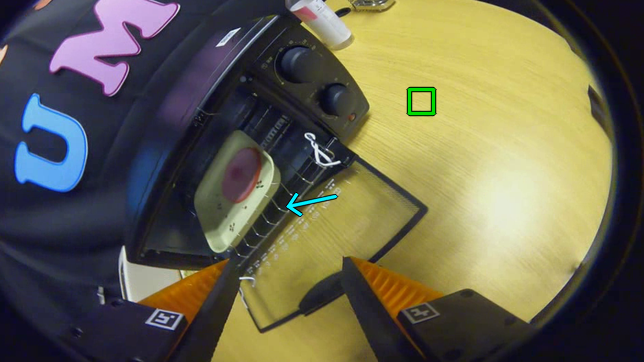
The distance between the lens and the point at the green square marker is 9.9 inches.
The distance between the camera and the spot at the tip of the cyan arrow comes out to 10.2 inches.
